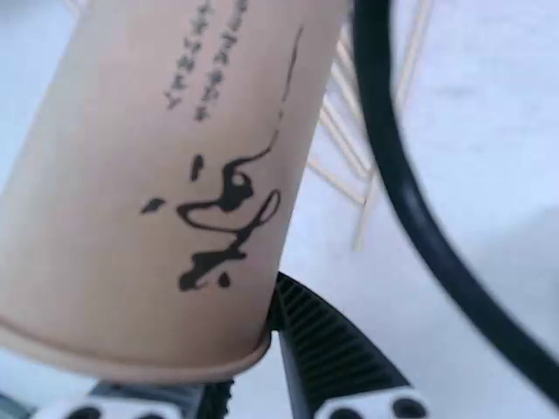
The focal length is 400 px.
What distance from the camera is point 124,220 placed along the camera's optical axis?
0.108 meters

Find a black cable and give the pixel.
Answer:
(410, 201)

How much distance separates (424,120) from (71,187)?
190 mm

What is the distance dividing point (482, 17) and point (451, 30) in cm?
1.6

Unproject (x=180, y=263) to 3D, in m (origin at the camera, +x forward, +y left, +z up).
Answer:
(0.114, 0.026, -0.017)

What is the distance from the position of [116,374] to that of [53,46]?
26.2 centimetres

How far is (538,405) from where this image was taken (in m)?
0.268

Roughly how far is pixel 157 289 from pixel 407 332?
21.7 cm

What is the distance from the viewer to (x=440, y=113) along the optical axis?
22.2cm

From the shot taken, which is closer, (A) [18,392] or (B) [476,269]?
(B) [476,269]

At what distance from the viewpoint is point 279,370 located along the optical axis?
0.325m

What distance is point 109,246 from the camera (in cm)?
10.7

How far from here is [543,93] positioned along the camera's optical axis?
207mm

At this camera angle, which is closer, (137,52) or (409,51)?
(137,52)

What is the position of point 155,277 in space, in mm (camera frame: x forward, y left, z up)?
(111, 32, -20)

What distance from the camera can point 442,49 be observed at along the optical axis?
0.697 feet

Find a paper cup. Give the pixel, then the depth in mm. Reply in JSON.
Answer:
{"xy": [165, 175], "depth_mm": 112}

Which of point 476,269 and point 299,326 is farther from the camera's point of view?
point 476,269

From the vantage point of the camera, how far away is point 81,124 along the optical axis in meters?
0.111
